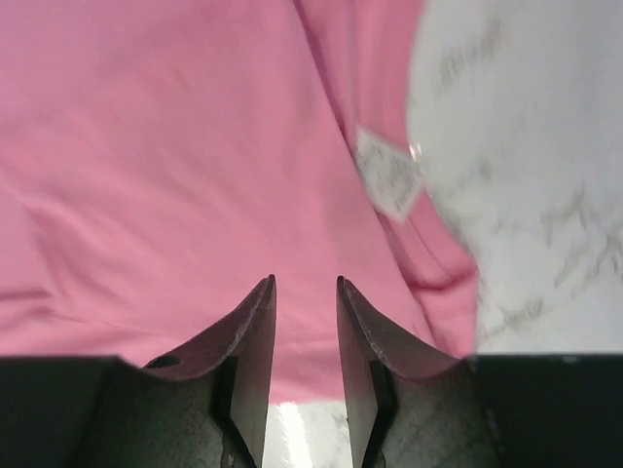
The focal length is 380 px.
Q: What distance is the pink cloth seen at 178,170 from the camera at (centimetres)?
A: 20.5 cm
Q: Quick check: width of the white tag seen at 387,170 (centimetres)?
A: 3.6 cm
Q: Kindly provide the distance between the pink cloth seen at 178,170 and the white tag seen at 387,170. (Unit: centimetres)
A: 11.1 cm
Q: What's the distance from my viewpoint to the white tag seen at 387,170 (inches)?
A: 7.6 in
